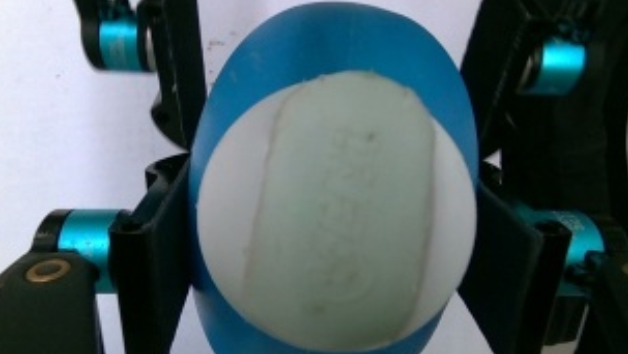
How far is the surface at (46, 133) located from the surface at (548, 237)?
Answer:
Estimated: 40.9cm.
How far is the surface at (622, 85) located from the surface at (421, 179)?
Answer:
Estimated: 41.9cm.
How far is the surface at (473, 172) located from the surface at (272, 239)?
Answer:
Estimated: 3.8cm.
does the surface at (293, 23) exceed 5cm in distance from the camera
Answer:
Yes.
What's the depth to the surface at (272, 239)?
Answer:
Maybe 6.6cm.
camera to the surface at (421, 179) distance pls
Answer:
Roughly 6.6cm from the viewpoint.
